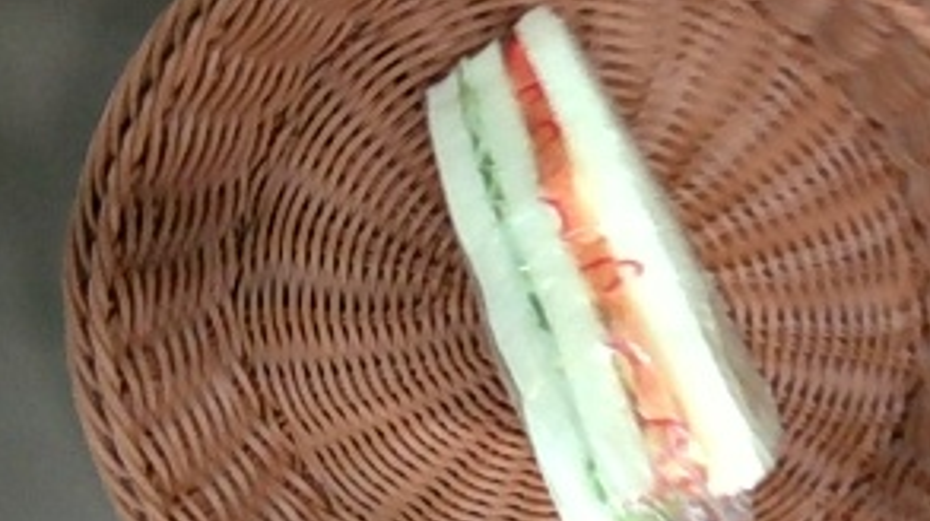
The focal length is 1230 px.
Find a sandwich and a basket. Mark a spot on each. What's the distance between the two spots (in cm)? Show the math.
Sandwich: pixel (595, 306), depth: about 29.7 cm
Basket: pixel (255, 462), depth: about 39.9 cm
Gap across the image: about 12.6 cm
Depth gap = 39.9 - 29.7 = 10.2 cm
Total distance = sqrt(gap across the image^2 + depth gap^2) = sqrt(12.6^2 + 10.2^2) = 16.2 cm
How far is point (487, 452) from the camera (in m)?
0.400
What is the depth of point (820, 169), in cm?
37.4
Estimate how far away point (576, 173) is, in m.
0.314
